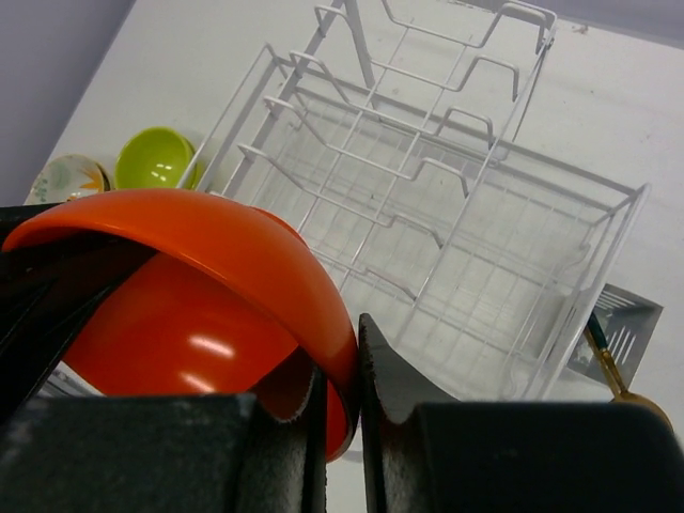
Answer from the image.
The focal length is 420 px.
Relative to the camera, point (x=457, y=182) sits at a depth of 512 millimeters.
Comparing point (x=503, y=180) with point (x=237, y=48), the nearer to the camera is point (x=503, y=180).
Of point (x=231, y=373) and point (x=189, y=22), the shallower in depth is point (x=231, y=373).
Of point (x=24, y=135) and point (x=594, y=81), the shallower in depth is point (x=594, y=81).
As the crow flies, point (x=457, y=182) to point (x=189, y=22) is 481 millimeters.
